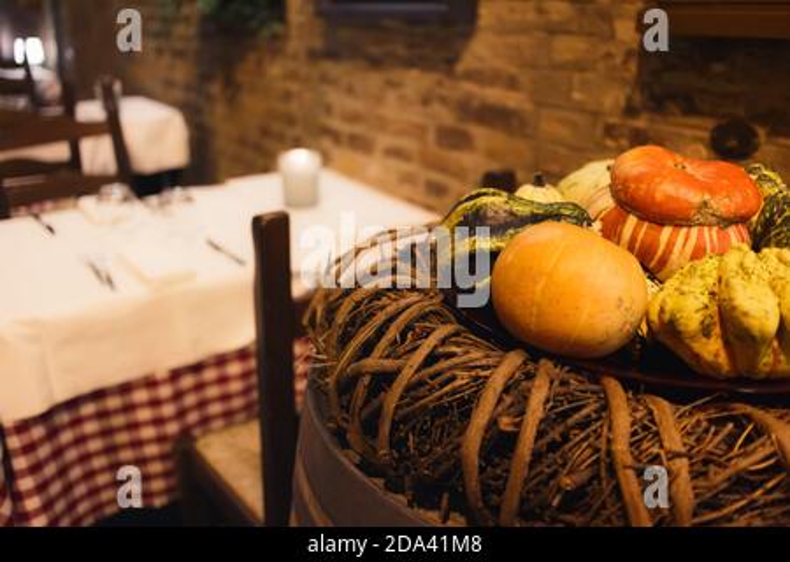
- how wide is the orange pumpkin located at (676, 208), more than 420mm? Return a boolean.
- False
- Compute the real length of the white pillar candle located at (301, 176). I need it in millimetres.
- 108mm
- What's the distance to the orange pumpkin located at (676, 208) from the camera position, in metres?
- 1.234m
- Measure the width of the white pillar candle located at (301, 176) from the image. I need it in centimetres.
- 6.9cm
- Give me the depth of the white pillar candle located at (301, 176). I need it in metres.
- 2.081m
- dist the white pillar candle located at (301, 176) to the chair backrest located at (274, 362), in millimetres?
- 607mm
